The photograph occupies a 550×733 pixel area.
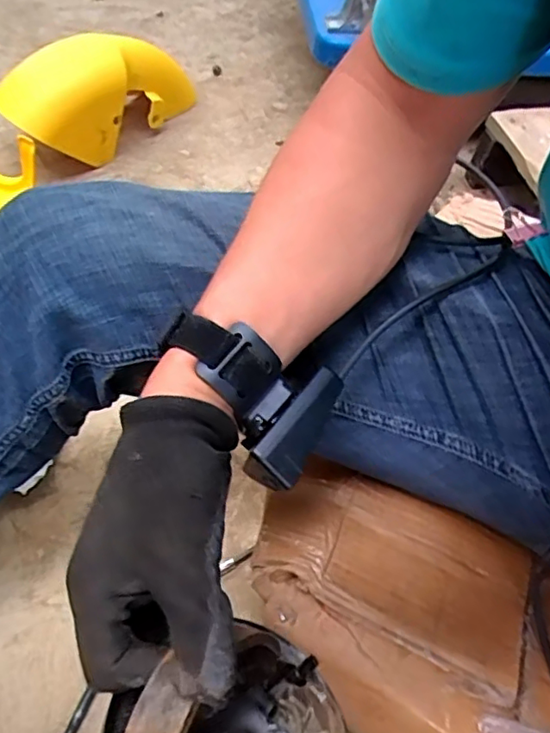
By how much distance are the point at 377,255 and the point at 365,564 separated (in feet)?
0.684

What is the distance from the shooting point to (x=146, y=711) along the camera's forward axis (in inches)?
9.62

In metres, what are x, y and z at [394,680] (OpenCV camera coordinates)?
(0.076, 0.200, 0.379)

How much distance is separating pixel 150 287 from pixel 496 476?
242 millimetres

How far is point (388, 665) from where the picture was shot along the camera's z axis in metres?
0.382

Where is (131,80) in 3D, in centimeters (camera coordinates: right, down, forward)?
(-21.7, -43.2, 89.4)

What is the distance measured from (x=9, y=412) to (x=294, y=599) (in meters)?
0.234

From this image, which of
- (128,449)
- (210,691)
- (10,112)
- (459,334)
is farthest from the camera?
(10,112)

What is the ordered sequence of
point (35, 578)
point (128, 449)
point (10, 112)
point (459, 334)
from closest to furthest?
1. point (128, 449)
2. point (459, 334)
3. point (35, 578)
4. point (10, 112)

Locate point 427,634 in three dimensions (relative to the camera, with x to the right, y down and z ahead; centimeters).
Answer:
(9.7, 17.1, 38.0)

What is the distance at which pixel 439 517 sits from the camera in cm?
43.6

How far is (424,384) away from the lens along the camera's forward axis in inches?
14.81

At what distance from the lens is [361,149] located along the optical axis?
31.4 centimetres

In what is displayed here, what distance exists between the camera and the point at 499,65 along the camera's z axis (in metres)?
0.280

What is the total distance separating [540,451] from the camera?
1.134 feet

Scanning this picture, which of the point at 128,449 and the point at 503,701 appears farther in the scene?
the point at 503,701

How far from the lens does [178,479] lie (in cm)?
26.7

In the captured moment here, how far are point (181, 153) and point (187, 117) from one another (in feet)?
0.349

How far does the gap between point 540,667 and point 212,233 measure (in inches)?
13.89

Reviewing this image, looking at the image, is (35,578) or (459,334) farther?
(35,578)

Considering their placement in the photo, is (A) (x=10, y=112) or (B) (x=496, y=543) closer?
(B) (x=496, y=543)

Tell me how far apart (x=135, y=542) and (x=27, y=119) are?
76.3cm

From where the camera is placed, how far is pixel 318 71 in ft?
3.731
